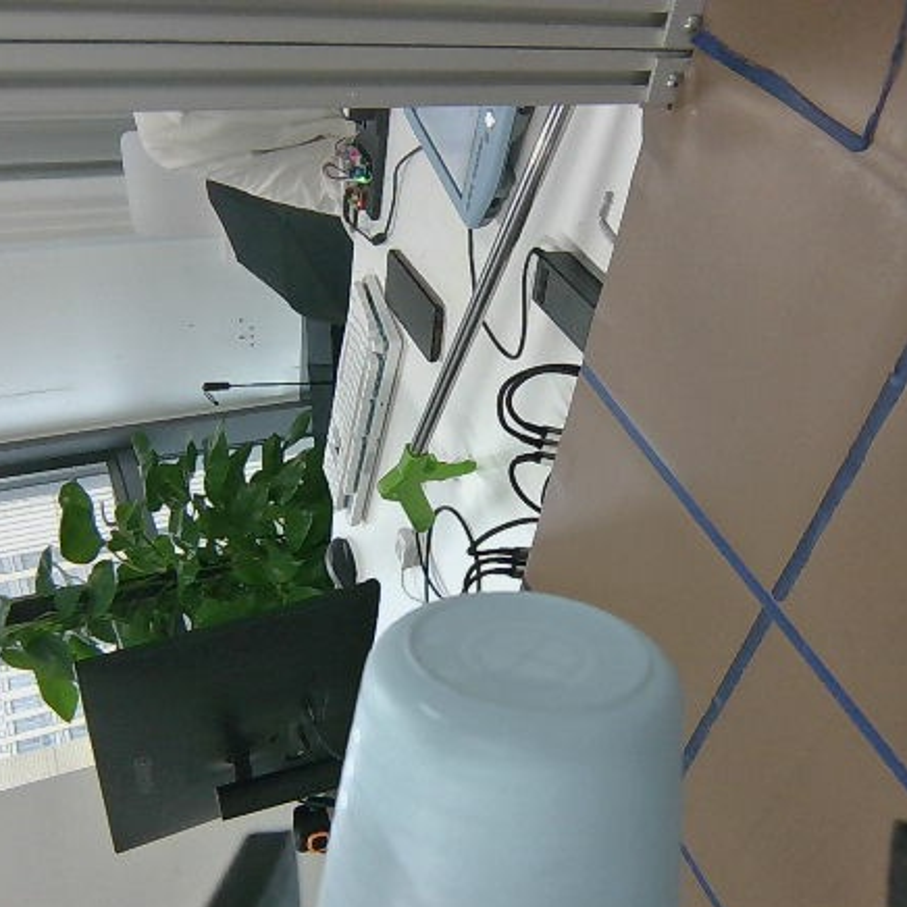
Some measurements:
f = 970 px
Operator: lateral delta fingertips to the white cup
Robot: Probably 0.013 metres to the left.
